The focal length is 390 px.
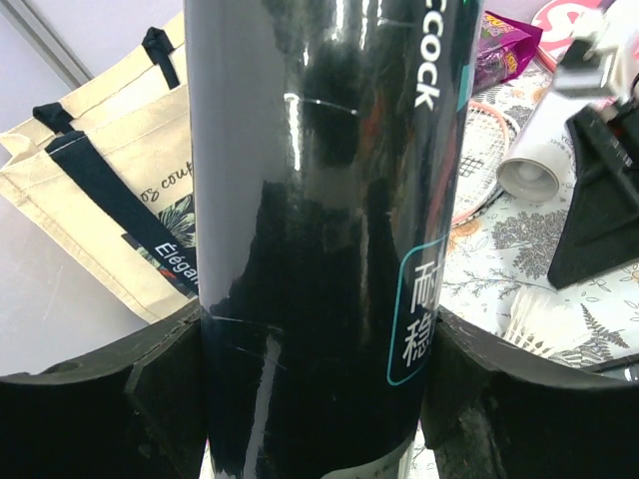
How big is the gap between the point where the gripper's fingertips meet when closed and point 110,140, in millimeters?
282

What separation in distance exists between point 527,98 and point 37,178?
59.7cm

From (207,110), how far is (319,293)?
0.041 m

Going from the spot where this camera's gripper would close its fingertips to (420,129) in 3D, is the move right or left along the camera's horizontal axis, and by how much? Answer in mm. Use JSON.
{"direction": "right", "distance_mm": 20}

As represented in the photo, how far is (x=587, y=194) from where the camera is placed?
0.257 metres

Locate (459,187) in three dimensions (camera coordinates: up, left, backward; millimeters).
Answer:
(70, -172, -483)

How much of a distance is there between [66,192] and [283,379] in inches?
14.25

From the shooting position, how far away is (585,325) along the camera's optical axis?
34.4 centimetres

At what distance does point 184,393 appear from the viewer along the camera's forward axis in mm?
80

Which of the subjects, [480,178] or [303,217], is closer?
[303,217]

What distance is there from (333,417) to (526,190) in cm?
44.2

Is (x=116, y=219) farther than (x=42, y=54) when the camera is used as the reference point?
No

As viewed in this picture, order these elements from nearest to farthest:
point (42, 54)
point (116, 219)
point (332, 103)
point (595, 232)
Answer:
point (332, 103), point (595, 232), point (116, 219), point (42, 54)

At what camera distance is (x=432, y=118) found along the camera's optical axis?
0.233ft

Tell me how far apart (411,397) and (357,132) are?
0.064 m

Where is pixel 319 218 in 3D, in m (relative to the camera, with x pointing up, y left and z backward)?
(0.005, 0.000, -0.071)

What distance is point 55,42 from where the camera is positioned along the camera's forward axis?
1.807 feet

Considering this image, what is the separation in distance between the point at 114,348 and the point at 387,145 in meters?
0.071

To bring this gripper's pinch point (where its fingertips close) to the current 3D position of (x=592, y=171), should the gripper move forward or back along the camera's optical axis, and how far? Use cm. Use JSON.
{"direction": "forward", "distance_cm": 10.0}

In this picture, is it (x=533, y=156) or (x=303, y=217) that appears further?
(x=533, y=156)

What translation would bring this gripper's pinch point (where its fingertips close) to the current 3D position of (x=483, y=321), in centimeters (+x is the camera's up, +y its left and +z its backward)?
(-5.7, -16.0, -22.7)

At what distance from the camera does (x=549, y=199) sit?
16.68 inches

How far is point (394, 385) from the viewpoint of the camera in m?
0.087

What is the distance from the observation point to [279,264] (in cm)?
7.4

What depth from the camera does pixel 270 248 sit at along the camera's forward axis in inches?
2.92

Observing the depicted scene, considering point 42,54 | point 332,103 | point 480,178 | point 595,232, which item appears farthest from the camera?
point 42,54

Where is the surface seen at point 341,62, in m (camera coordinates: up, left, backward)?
(0.030, -0.003, -0.063)
